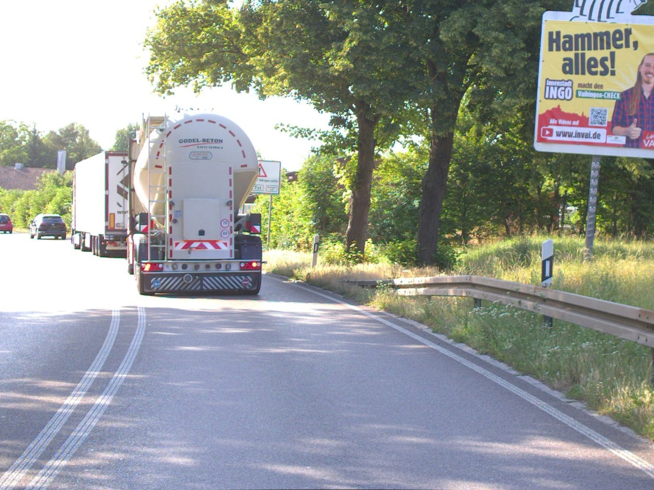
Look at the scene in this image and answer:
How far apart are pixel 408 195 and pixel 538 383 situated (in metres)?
35.7

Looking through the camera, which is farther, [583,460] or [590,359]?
[590,359]

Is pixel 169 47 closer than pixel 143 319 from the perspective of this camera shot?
No

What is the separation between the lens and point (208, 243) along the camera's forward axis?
27.9 m

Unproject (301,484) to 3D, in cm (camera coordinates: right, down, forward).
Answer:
(-15, 141, 826)

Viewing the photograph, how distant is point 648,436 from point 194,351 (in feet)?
24.9

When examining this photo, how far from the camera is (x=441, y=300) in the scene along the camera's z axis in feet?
75.4

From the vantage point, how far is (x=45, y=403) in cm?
1187

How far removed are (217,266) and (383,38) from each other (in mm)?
5994

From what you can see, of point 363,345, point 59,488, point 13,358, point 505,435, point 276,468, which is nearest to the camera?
point 59,488

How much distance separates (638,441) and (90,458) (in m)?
3.85

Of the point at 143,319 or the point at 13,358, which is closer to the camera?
the point at 13,358

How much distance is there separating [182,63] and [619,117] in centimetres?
1201

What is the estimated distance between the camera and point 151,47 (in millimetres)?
34143

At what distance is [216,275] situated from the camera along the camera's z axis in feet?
92.5

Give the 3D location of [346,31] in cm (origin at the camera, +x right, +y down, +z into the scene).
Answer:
(41, -457, 3010)

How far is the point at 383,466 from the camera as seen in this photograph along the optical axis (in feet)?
29.4

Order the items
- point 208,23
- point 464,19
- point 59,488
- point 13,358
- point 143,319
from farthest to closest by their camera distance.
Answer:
point 208,23 → point 464,19 → point 143,319 → point 13,358 → point 59,488

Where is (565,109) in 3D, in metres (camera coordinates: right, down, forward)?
(4.68, -2.65, 27.53)

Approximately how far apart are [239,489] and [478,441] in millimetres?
2516

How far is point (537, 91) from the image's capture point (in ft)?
91.7

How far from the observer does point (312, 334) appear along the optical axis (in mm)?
19332

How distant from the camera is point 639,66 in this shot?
27.3 meters
